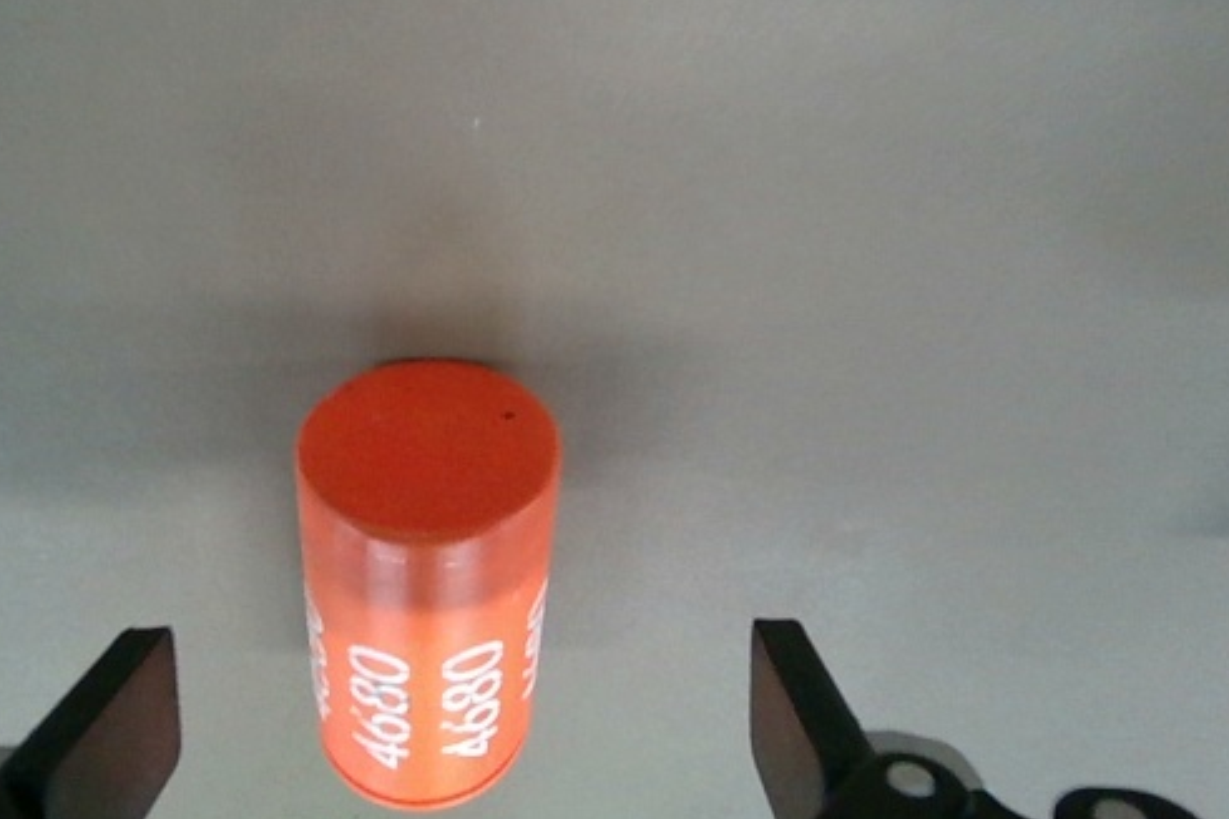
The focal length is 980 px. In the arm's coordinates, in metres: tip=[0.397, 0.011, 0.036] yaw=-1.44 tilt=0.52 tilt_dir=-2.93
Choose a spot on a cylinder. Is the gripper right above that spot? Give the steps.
Cylinder: pixel (428, 581)
Going straight down, the gripper lands at: (469, 628)
Gap right in the image ≈ -0.006 m
Gap up in the image ≈ 0.013 m
Image right, in the arm's axes = (cos(yaw), sin(yaw)) = (cos(-1.44), sin(-1.44)) = (0.130, -0.991)
Image up, in the arm's axes = (-sin(yaw), cos(yaw)) = (0.991, 0.130)
Move = gap right × image right + gap up × image up = -0.006 × (0.130, -0.991) + 0.013 × (0.991, 0.130) = (0.012, 0.008) m
Target = tip + move = (0.397, 0.011) + (0.012, 0.008) = (0.409, 0.019) m
Distance to move = √(0.012² + 0.008²) = 0.014 m
Lined up (within 0.02 m)? 0.014 < 0.02, so yes
